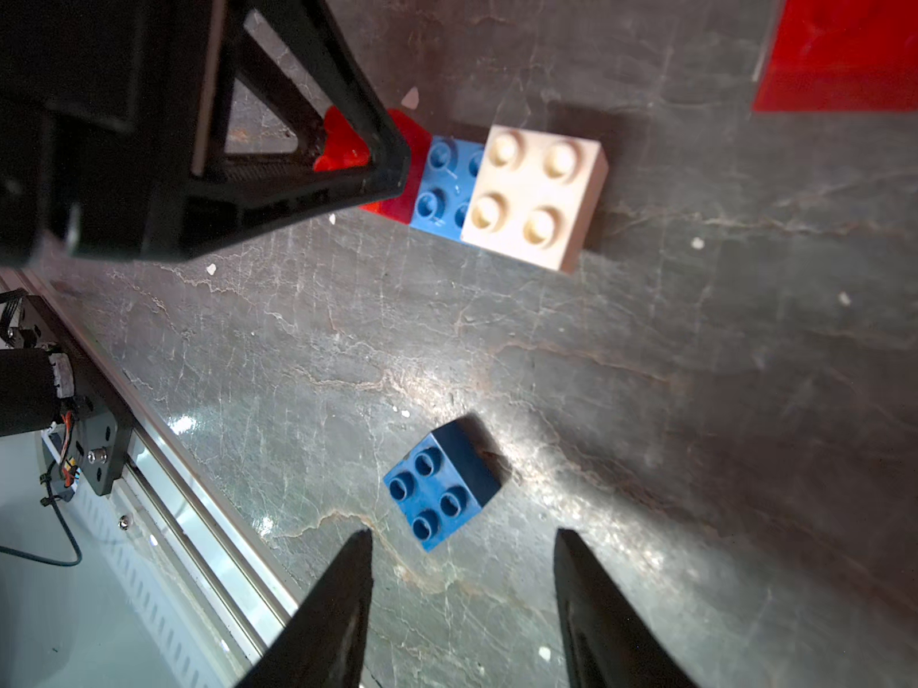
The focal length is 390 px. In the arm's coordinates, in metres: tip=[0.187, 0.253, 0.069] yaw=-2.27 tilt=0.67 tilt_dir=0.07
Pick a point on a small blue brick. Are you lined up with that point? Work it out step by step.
Small blue brick: at (442, 485)
Where the gripper would land if it went straight down: (535, 481)
Gap right in the image ≈ -0.028 m
Gap up in the image ≈ 0.000 m
Image right, in the arm's axes = (cos(yaw), sin(yaw)) = (cos(-2.27), sin(-2.27)) = (-0.644, -0.765)
Image up, in the arm's axes = (-sin(yaw), cos(yaw)) = (0.765, -0.644)
Move = gap right * image right + gap up * image up = -0.028 * (-0.644, -0.765) + 0.000 * (0.765, -0.644) = (0.018, 0.021) m
Target = tip + move = (0.187, 0.253) + (0.018, 0.021) = (0.205, 0.274) m
Length of the move = sqrt(0.018^2 + 0.021^2) = 0.028 m
Lined up (within 0.02 m)? 0.028 >= 0.02, so no
